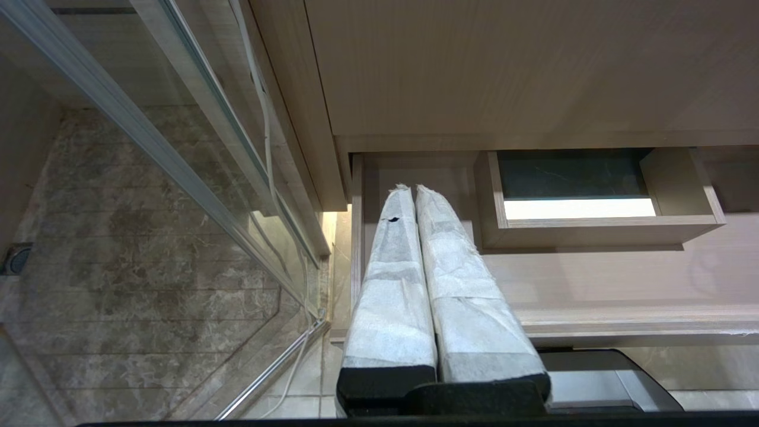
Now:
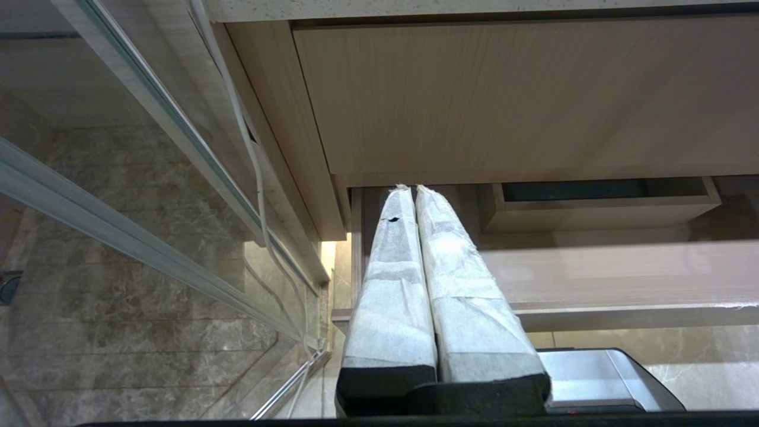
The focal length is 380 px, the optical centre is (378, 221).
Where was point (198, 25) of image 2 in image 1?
out of view
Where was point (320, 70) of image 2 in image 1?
[325, 21]
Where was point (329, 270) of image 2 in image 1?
[330, 244]
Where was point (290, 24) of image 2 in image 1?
out of view
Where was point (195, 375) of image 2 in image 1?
[198, 342]
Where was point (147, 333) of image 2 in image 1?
[152, 302]
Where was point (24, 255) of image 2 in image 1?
[34, 228]
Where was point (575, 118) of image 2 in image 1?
[564, 77]
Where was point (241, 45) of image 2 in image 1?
out of view
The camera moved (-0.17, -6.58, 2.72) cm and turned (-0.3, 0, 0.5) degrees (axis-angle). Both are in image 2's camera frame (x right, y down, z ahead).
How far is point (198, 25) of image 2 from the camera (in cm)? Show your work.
Same point in image 1: out of view, so can't triangulate
Depth ≈ 27.8 cm
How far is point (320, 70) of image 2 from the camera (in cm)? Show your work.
Same point in image 1: (325, 21)
Lens distortion: small
Without the rotation = (325, 21) rotated by (0.3, 0, -0.5) degrees = (323, 19)
Shift in y = 19 - 70 = -51 px
Pixels from centre = 19 - 221 = -202 px
Depth = (focal length × move down - pixels from centre × move ahead) / shift = (380 × (-6.58) - (-202) × 2.72) / (-51) = (-2500.4 - (-549.44)) / (-51) = -1950.96 / (-51) = 38.3 cm
